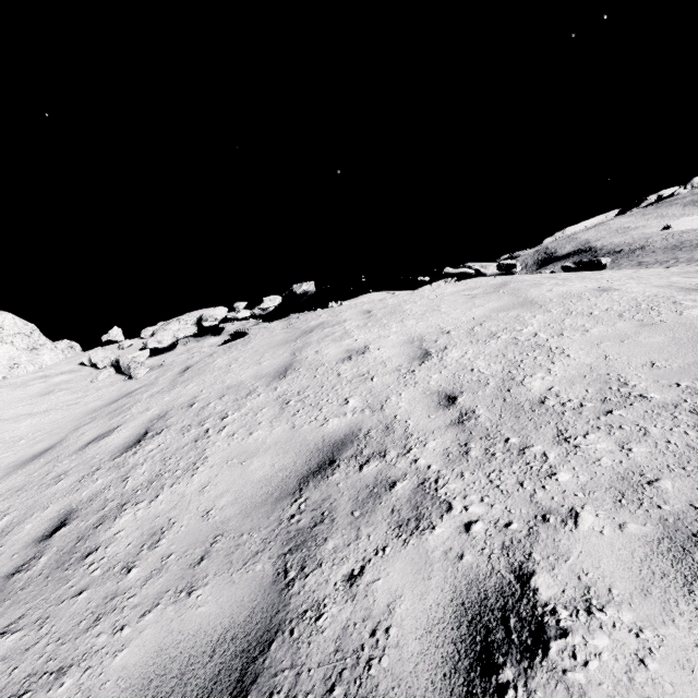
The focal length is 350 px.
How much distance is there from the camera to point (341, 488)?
9.04 feet

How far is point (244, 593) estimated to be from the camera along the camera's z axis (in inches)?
79.6

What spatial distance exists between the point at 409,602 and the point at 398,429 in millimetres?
1759

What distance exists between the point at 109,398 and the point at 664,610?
874 cm

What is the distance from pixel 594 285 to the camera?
616 cm

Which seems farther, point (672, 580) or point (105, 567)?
point (105, 567)

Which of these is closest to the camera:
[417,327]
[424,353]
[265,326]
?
[424,353]

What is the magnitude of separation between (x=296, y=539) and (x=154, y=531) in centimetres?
149

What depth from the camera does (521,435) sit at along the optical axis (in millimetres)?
2693

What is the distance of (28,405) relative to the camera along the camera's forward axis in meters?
8.07

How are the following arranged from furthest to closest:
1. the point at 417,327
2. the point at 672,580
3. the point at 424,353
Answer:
the point at 417,327
the point at 424,353
the point at 672,580

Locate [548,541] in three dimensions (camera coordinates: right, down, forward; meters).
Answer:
(0.99, 0.95, 1.73)

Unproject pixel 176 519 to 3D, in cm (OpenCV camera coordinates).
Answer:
(-151, 149, 304)

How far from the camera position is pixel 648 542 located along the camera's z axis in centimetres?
157

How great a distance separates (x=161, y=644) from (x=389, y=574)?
1.28 m

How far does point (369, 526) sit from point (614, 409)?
2053 millimetres

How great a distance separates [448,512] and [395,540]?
0.37m

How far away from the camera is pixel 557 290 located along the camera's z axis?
5.91 metres

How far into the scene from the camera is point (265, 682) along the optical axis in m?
1.50

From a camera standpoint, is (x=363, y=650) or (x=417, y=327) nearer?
(x=363, y=650)

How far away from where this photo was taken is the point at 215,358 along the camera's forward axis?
24.9 feet

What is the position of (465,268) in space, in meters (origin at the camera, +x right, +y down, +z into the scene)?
(3.40, -2.35, 10.21)
